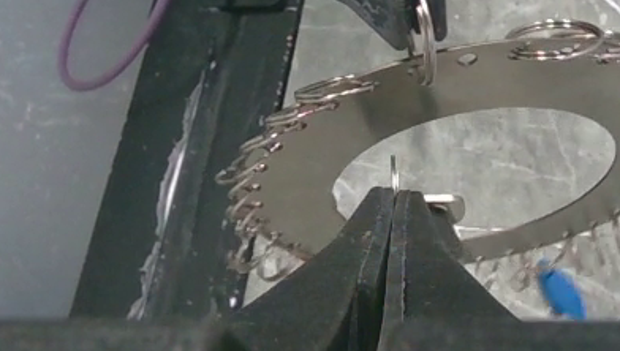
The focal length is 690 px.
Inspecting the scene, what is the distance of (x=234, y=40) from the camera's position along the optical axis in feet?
1.707

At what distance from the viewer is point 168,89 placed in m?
0.524

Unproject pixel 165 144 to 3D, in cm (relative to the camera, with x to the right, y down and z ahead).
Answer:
(-10.0, -2.3, 50.8)

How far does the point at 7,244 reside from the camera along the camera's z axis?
0.530 metres

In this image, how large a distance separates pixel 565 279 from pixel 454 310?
1.070ft

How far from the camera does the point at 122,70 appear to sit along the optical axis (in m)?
0.521

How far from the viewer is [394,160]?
16.96 inches

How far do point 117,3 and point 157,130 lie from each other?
5.13 inches

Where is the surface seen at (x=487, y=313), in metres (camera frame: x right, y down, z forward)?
(0.021, 0.016, 0.081)

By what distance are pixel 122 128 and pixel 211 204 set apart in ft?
0.329

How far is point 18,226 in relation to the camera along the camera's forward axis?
53.2cm

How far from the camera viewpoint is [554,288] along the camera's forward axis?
37.9cm

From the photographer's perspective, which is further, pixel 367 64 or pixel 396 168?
pixel 367 64

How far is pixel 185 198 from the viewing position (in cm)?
48.8

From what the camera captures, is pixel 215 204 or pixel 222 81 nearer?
pixel 215 204

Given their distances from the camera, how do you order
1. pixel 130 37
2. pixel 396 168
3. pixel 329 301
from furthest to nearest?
pixel 130 37
pixel 396 168
pixel 329 301

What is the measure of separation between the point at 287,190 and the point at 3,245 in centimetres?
41.1
